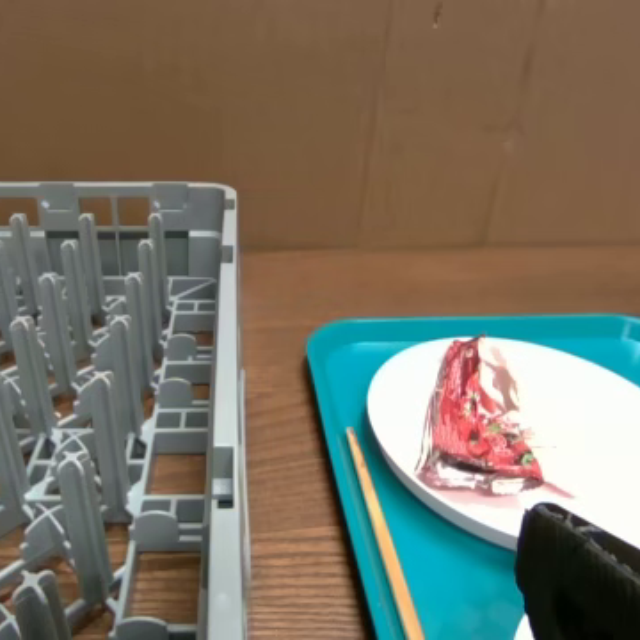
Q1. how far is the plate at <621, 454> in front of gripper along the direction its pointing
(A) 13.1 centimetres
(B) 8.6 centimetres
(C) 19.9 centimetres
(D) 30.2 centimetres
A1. C

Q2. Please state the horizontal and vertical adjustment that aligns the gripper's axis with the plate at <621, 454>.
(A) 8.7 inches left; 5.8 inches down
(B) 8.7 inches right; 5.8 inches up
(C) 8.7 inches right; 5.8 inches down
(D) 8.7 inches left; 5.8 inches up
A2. C

